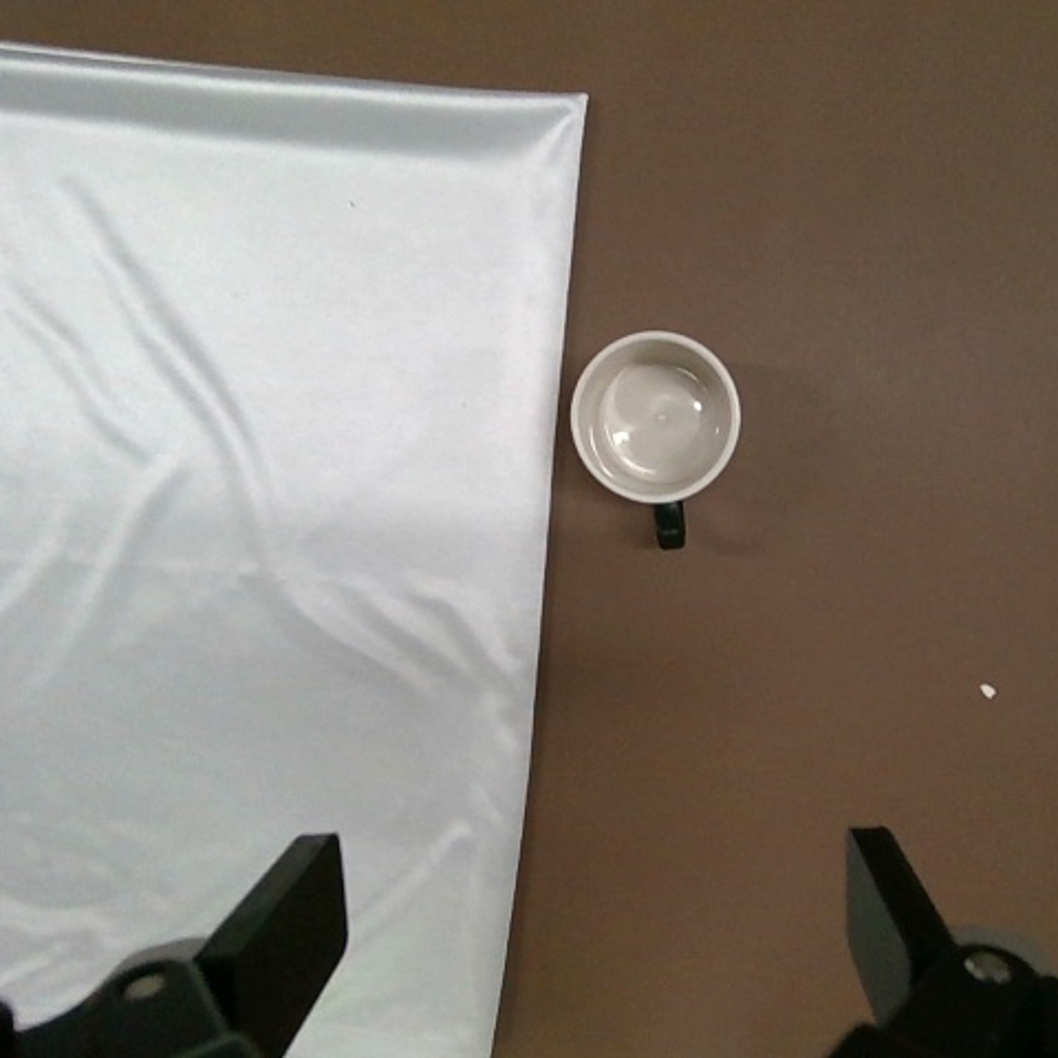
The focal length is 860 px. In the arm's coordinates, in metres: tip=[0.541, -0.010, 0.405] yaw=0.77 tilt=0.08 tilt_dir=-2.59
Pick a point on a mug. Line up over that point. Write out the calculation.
Mug: pixel (655, 408)
Where the gripper would land: (680, 561)
Offset right in the picture: about -0.015 m
Offset up in the picture: about 0.101 m
Picture right, in the arm's axes = (cos(yaw), sin(yaw)) = (cos(0.77), sin(0.77)) = (0.718, 0.696)
Picture up, in the arm's axes = (-sin(yaw), cos(yaw)) = (-0.696, 0.718)
Move = offset right * picture right + offset up * picture up = -0.015 * (0.718, 0.696) + 0.101 * (-0.696, 0.718) = (-0.081, 0.062) m
New position = tip + move = (0.541, -0.010) + (-0.081, 0.062) = (0.460, 0.052) m
Length of the move = sqrt((-0.081)^2 + 0.062^2) = 0.102 m
Lined up before the move (within 0.02 m)? 0.102 >= 0.02, so no
